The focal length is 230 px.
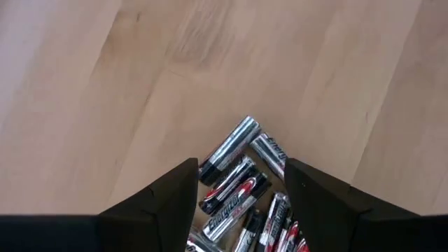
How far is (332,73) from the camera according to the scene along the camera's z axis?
0.147 m

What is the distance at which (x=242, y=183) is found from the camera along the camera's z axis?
0.460ft

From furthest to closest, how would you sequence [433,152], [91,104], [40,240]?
[91,104]
[433,152]
[40,240]

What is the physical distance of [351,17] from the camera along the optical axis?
14.8 cm

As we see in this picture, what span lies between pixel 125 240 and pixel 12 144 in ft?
0.620

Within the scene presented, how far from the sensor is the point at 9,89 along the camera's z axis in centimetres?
17.0

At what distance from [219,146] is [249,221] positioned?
0.165 ft

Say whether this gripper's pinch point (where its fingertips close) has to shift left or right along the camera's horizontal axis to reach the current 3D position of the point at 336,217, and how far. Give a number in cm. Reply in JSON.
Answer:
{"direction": "right", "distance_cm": 2.3}

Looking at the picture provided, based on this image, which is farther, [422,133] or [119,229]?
[422,133]

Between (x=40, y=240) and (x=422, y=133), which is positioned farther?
(x=422, y=133)

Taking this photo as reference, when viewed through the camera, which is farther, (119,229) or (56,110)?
(56,110)

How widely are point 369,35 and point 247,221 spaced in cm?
14.3

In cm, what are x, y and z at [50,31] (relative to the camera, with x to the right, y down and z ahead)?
(-13.3, -7.4, 16.9)

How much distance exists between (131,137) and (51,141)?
0.205 ft

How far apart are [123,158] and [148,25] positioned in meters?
0.096

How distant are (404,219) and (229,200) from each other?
0.103 m

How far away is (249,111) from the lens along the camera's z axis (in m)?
0.151

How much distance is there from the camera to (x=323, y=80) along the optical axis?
0.483 ft

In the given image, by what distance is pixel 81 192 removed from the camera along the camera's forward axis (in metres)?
0.159

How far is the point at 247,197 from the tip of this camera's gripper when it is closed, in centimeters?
3.7

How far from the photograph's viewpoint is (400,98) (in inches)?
5.58

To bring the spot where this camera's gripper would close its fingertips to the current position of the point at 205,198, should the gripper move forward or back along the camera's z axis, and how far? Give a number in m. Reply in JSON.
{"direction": "forward", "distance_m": 0.034}

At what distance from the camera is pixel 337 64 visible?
147 millimetres

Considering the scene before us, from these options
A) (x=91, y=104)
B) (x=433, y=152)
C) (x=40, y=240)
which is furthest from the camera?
(x=91, y=104)

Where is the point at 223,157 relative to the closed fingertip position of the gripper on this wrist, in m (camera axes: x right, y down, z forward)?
(-0.012, -0.001, 0.030)

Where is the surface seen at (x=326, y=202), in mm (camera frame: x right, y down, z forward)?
(32, 24, 72)

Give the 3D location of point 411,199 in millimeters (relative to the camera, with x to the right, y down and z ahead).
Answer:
(114, 43, 138)
